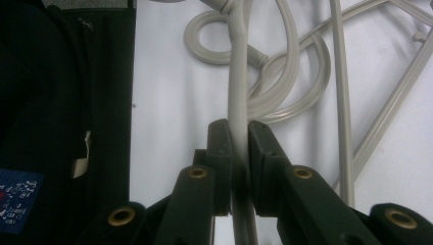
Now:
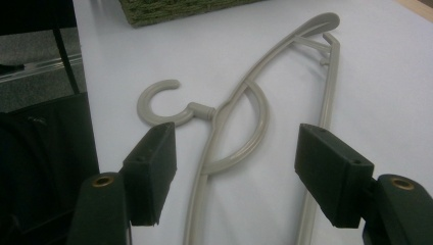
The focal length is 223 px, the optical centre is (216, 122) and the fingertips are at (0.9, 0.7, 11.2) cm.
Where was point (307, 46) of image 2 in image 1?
[404, 11]
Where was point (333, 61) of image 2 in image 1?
[431, 39]
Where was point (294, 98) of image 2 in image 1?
[362, 71]
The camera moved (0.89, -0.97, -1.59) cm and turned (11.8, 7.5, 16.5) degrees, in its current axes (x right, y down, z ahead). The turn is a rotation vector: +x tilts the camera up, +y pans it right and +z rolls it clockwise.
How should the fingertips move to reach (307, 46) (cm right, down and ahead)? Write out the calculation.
In image 1: (404, 11)
Lens distortion: small
With the camera's turn undone = (404, 11) rotated by (-11.8, -7.5, -16.5) degrees = (320, 34)
Disparity in x = 320 - 307 = 13 px
Pixels from centre = 320 - 216 = 104 px
Depth = (focal length * move right - pixels from centre * move ahead) / disparity = (223 * 0.89 - 104 * (-1.59)) / 13 = (198.47 - (-165.36)) / 13 = 363.83 / 13 = 28.0 cm
Right of the camera: about 11.6 cm
Down from the camera: about -9.6 cm
Offset = (right, down, depth) - fingertips = (11.6, -9.6, 28.0) - (0.9, 0.7, 11.2) = (10.7, -10.3, 16.8) cm
Between the fingers? no
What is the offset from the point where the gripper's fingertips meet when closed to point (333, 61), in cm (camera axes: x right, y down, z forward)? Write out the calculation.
In image 1: (431, 39)
Lens distortion: small
With the camera's turn undone = (431, 39) rotated by (-11.8, -7.5, -16.5) degrees = (349, 49)
Disparity in x = 349 - 333 = 16 px
Pixels from centre = 349 - 216 = 133 px
Depth = (focal length * move right - pixels from centre * move ahead) / disparity = (223 * 0.89 - 133 * (-1.59)) / 16 = (198.47 - (-211.47)) / 16 = 409.94 / 16 = 25.6 cm
Right of the camera: about 13.6 cm
Down from the camera: about -7.0 cm
Offset = (right, down, depth) - fingertips = (13.6, -7.0, 25.6) - (0.9, 0.7, 11.2) = (12.7, -7.7, 14.4) cm
Between the fingers? no
